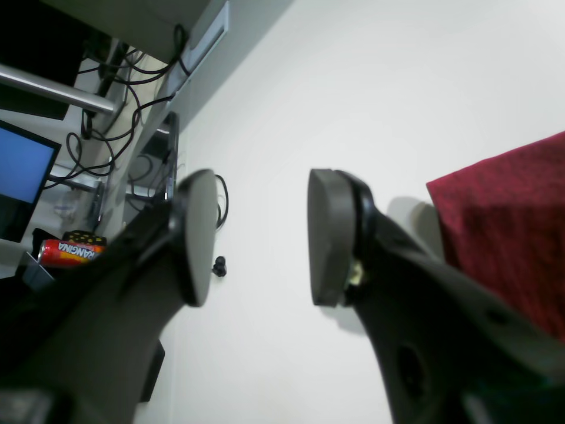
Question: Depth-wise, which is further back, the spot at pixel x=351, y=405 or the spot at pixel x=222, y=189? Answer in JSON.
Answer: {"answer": "spot at pixel x=222, y=189"}

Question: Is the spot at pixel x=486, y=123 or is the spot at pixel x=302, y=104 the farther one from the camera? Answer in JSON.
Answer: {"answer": "spot at pixel x=302, y=104"}

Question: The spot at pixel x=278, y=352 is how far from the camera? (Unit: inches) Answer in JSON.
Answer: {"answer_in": 10.9}

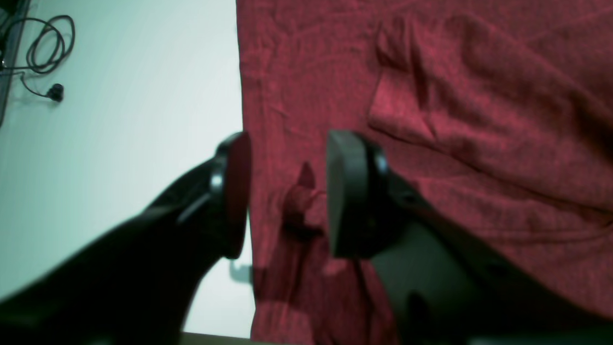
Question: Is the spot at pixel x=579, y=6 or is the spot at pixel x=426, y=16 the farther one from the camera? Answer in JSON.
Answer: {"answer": "spot at pixel x=426, y=16"}

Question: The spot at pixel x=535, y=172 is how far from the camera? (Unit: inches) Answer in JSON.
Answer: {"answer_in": 6.4}

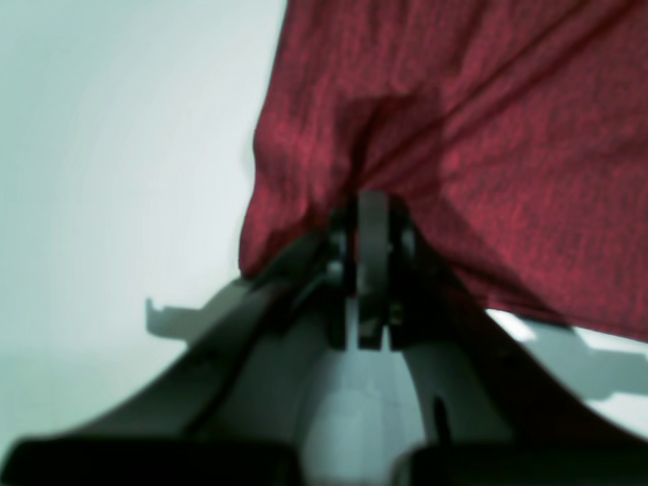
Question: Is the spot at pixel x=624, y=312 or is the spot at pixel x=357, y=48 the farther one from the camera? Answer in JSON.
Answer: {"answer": "spot at pixel x=357, y=48"}

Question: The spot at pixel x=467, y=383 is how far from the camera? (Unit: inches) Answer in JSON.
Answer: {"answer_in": 2.4}

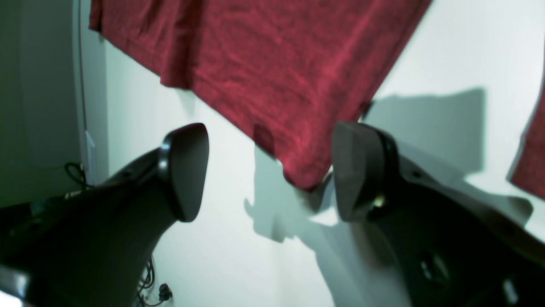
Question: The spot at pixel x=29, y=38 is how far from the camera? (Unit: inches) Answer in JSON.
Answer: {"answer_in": 17.9}

